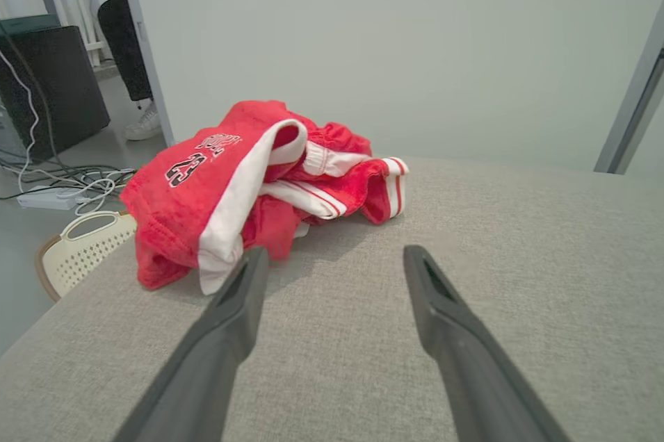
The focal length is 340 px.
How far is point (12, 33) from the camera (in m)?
1.12
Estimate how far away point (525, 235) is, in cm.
28.7
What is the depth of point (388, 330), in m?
0.21
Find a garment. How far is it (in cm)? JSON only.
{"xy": [249, 181], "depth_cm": 19.3}
